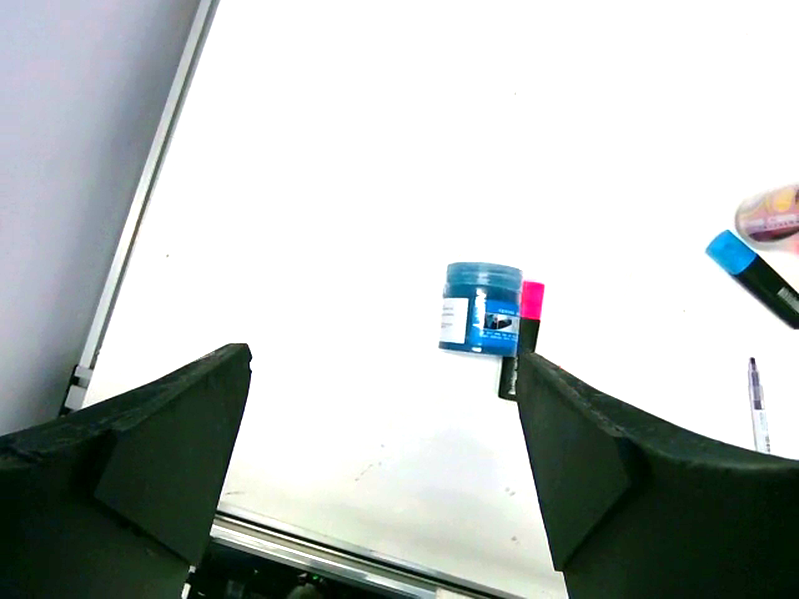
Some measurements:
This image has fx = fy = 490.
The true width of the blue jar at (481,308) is 6.2 centimeters.
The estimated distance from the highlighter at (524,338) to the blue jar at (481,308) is 6.9 centimeters.
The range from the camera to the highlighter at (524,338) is 42.2 centimeters.
